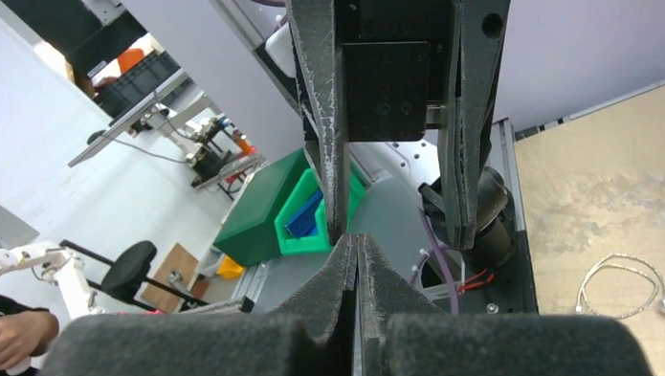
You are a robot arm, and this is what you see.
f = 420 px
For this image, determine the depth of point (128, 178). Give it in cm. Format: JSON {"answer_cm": 283.2}
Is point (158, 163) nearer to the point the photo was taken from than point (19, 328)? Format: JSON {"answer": false}
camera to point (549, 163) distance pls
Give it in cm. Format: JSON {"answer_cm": 58.2}
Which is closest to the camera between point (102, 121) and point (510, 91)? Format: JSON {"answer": "point (510, 91)"}
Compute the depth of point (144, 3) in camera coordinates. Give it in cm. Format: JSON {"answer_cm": 88.1}
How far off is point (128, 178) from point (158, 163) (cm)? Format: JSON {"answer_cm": 26.1}
